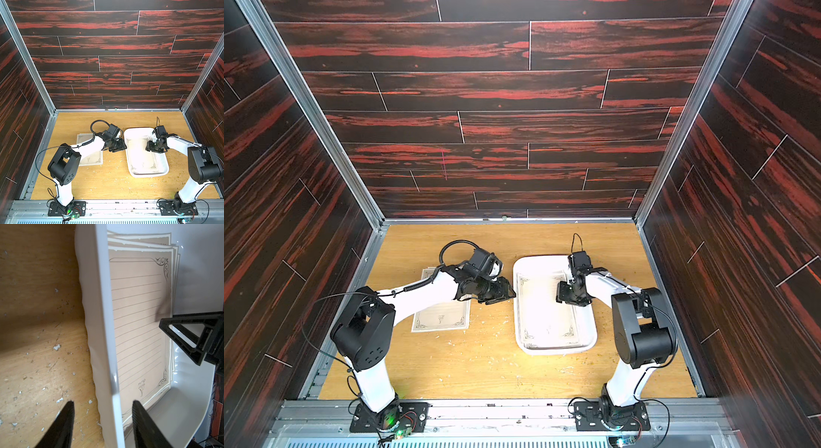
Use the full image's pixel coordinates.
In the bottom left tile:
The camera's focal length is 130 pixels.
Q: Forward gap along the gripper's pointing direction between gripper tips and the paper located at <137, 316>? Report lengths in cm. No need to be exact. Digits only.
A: 13
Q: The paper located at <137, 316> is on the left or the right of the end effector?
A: right
